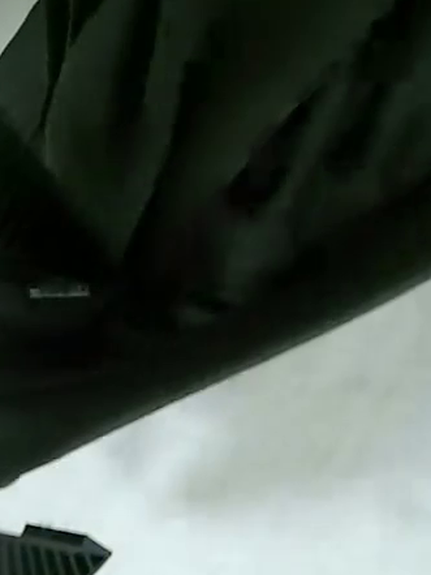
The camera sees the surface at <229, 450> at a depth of 0.12 m.
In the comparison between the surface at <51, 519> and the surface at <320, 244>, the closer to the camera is the surface at <320, 244>.
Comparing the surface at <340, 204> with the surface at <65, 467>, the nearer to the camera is the surface at <340, 204>.
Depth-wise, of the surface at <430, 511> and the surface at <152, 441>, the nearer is the surface at <430, 511>.
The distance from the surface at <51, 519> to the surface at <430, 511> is 0.09 m.
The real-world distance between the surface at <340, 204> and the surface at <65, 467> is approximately 0.09 m.
